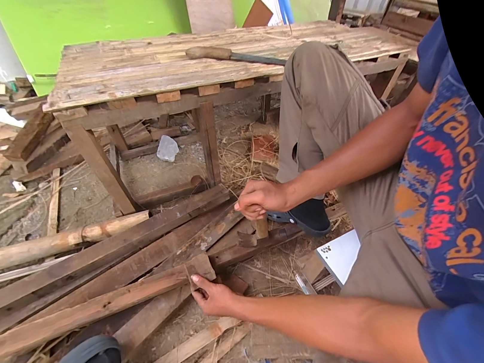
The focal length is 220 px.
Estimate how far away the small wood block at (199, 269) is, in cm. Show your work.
Edge pixels: (199, 254), (211, 281)
Physical size ≈ 7.3 cm
Size in the image = √((211 - 199)² + (281 - 254)²) = 30 px
Distance from the camera = focal length × physical size / size in the image = 220 × 7.3 / 30 = 53.5 cm
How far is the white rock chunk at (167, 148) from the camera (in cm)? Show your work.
Edge pixels: (171, 137), (163, 160)
Physical size ≈ 11.0 cm
Size in the image = √((171 - 163)² + (160 - 137)²) = 24 px
Distance from the camera = focal length × physical size / size in the image = 220 × 11.0 / 24 = 100.8 cm
